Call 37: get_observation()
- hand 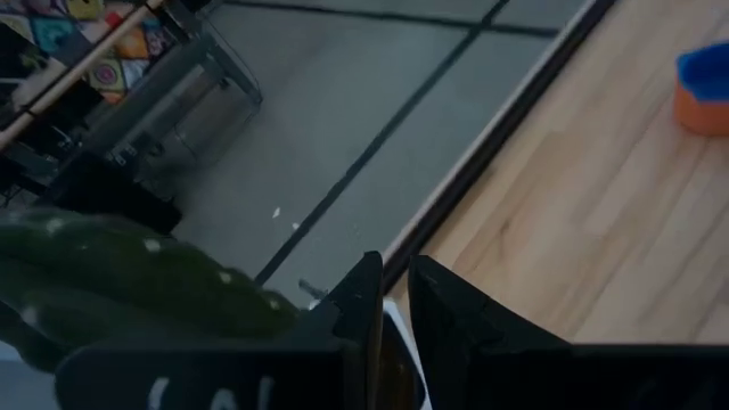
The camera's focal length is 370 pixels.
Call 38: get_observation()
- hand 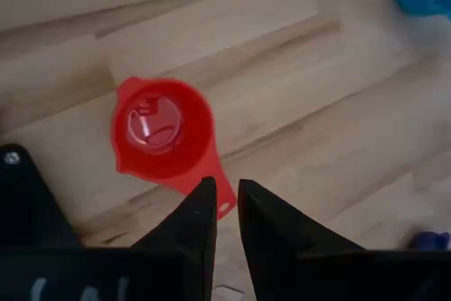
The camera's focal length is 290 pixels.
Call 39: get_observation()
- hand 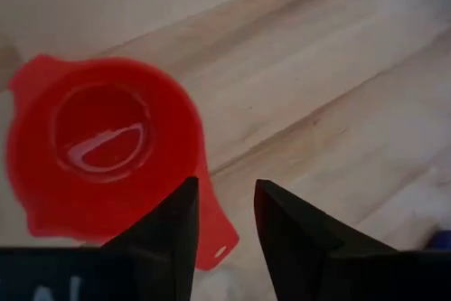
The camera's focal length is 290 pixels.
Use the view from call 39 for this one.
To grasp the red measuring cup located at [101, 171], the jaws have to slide left.
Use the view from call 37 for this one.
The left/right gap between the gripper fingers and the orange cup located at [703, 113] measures 12.5 in right.
